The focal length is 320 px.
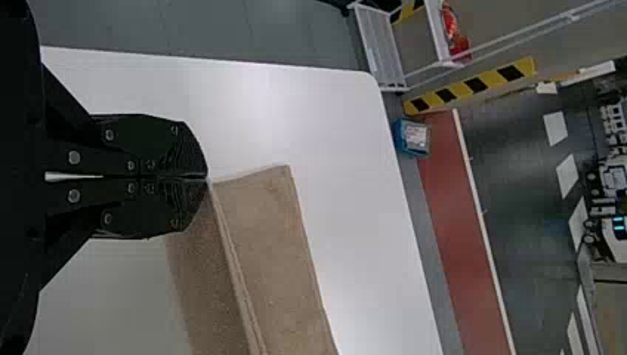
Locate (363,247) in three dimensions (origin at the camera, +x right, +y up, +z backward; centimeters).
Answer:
(7.8, -11.3, -50.7)

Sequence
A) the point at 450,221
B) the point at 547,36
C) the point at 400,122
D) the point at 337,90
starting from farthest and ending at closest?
the point at 450,221 > the point at 400,122 > the point at 547,36 > the point at 337,90

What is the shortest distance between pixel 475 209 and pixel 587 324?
412.8 centimetres

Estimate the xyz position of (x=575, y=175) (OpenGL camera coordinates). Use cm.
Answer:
(540.1, 1.9, -652.6)

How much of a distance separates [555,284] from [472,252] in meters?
2.50

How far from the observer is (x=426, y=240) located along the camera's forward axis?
2.23m

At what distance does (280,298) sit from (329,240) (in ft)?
0.40

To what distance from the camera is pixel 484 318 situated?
268.3cm

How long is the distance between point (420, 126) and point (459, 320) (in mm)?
1518

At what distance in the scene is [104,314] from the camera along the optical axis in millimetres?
272

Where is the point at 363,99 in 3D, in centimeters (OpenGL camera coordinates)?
(8.8, 13.7, -57.2)

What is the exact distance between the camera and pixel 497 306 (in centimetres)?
285.0

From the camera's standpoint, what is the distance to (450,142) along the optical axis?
2.76m

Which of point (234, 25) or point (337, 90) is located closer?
point (337, 90)

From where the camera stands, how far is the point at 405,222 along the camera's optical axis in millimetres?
600

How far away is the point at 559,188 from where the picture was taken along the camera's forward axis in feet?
17.36

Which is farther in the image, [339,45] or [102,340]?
[339,45]

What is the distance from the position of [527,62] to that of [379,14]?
3.078 ft

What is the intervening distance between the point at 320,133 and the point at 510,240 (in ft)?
11.93

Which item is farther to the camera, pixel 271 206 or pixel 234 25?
pixel 234 25

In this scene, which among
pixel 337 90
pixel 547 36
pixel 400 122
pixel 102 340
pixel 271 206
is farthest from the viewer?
pixel 400 122

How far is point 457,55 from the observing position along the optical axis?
1.61 m

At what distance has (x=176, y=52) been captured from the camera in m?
1.21
